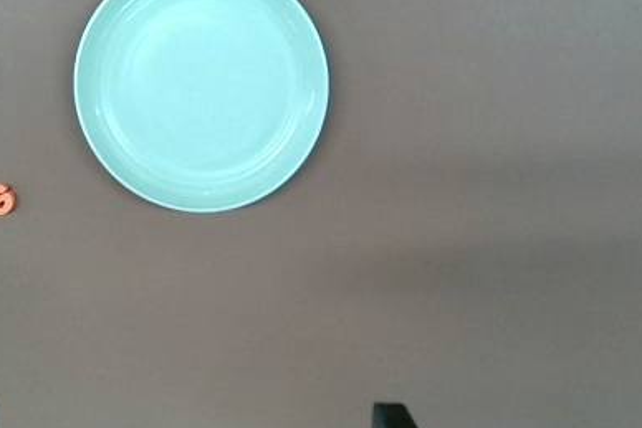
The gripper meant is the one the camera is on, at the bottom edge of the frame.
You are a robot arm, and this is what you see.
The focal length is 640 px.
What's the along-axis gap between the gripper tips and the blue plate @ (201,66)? roughly 36.6cm
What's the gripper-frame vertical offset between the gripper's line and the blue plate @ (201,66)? 11.3cm up
